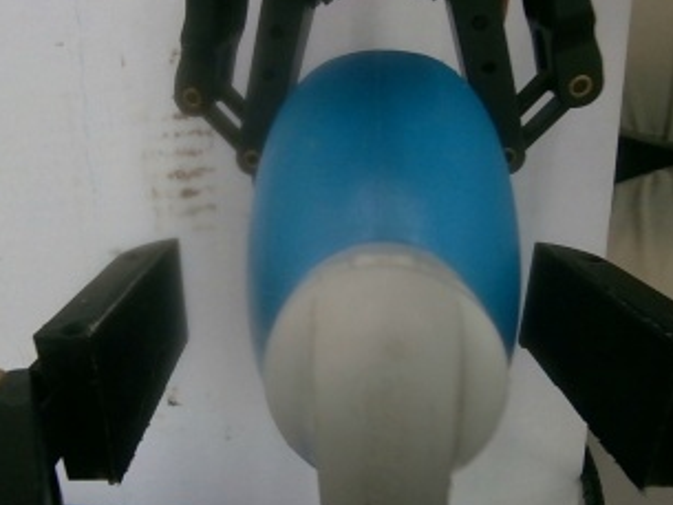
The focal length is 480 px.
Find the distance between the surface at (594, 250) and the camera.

About 27.9 centimeters from the camera.

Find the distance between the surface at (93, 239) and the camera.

About 28.7 centimeters from the camera.

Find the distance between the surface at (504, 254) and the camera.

About 9.5 centimeters from the camera.

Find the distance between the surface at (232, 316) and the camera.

About 29.2 centimeters from the camera.

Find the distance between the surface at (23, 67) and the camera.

About 27.1 centimeters from the camera.

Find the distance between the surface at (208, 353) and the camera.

About 29.7 centimeters from the camera.

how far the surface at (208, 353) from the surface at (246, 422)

Straight line: 5.1 centimeters.

